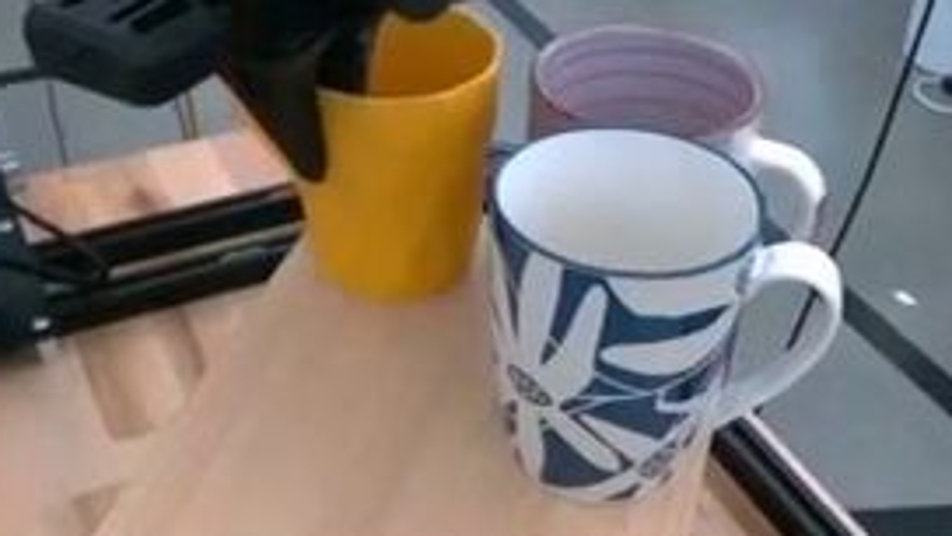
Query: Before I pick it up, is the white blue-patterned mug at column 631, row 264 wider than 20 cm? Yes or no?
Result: no
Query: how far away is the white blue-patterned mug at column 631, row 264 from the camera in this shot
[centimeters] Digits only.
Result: 33.3
